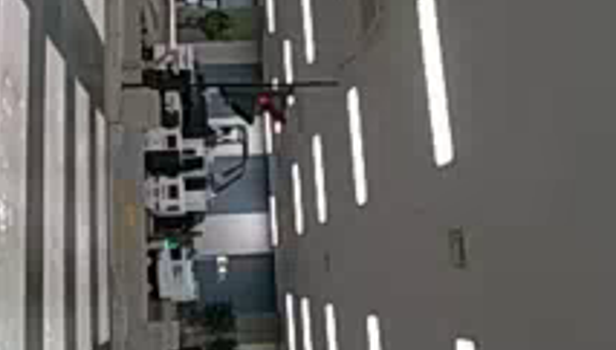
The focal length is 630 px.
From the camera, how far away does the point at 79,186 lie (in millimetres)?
4971

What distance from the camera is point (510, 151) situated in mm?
3563

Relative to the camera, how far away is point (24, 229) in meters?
3.43

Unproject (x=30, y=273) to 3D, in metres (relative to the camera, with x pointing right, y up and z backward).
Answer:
(-1.611, -0.574, -3.489)

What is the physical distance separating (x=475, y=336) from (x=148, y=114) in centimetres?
426.4

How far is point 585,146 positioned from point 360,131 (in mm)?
3943

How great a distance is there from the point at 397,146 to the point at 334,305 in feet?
12.05

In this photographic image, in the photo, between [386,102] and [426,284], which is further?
[386,102]

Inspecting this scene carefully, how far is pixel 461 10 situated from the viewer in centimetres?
410.0

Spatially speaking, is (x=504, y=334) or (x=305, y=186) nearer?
(x=504, y=334)

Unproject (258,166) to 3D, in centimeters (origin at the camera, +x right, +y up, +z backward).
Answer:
(-117.8, 20.9, -1455.5)

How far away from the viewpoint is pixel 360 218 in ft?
22.84

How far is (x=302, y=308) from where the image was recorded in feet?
37.44

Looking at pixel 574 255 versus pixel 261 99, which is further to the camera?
pixel 261 99

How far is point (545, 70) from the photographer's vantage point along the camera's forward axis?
316.9 centimetres

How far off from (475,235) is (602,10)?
5.655 feet

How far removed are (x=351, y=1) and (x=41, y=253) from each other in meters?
4.51

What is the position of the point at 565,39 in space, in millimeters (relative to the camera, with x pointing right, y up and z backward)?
(1152, 621, -2991)

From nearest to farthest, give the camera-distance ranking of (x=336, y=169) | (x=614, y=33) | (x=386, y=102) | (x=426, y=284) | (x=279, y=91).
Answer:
1. (x=614, y=33)
2. (x=426, y=284)
3. (x=386, y=102)
4. (x=279, y=91)
5. (x=336, y=169)

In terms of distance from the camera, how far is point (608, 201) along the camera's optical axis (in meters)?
2.75

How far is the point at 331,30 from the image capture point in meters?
7.98

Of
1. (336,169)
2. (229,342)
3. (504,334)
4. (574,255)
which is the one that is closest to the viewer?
(574,255)

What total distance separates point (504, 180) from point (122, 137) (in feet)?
15.43
